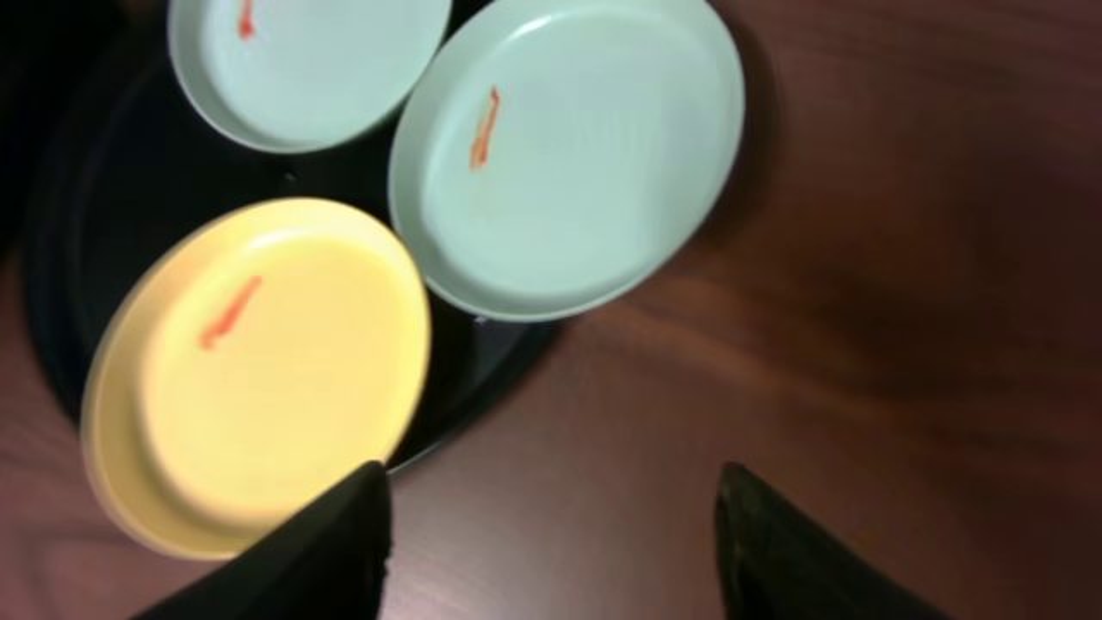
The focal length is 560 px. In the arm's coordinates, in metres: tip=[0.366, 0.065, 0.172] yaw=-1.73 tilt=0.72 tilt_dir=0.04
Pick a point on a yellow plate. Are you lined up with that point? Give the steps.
Yellow plate: at (259, 372)
Spot straight below the gripper: (611, 482)
Gap right in the picture ≈ -0.188 m
Gap up in the picture ≈ 0.054 m
Picture right, in the arm's axes = (cos(yaw), sin(yaw)) = (cos(-1.73), sin(-1.73)) = (-0.159, -0.987)
Picture up, in the arm's axes = (-sin(yaw), cos(yaw)) = (0.987, -0.159)
Move = gap right * picture right + gap up * picture up = -0.188 * (-0.159, -0.987) + 0.054 * (0.987, -0.159) = (0.083, 0.177) m
Goal = tip + move = (0.366, 0.065) + (0.083, 0.177) = (0.449, 0.242) m
Distance to move = sqrt(0.083^2 + 0.177^2) = 0.195 m
Lined up (within 0.02 m)? 0.195 >= 0.02, so no
